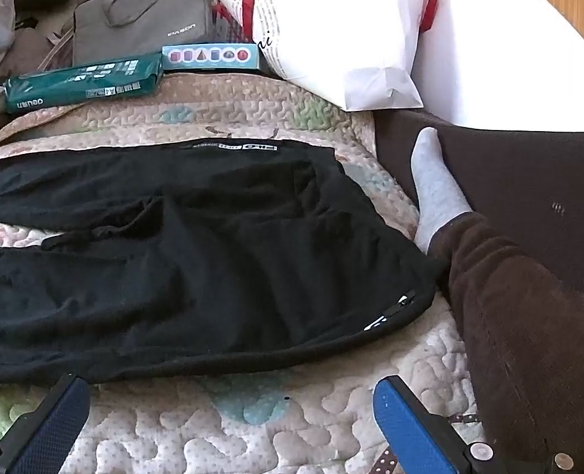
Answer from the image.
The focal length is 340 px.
- How far is point (249, 438) located from point (14, 50)? (in inches) Digits only.
= 41
- Which one is more in the foreground, point (313, 27) or point (186, 141)?
= point (186, 141)
- Depth check: which is nearer the camera, point (435, 203) or point (14, 50)?
= point (435, 203)
- Please tell me the depth of point (249, 438) as seen from the camera. (in inches) Digits only.
= 6
- Which sits further from the lens, point (379, 144) or point (77, 284)?
= point (379, 144)
- how far is point (186, 141) from point (313, 27) in real life
(in inches) Digits only.
= 12
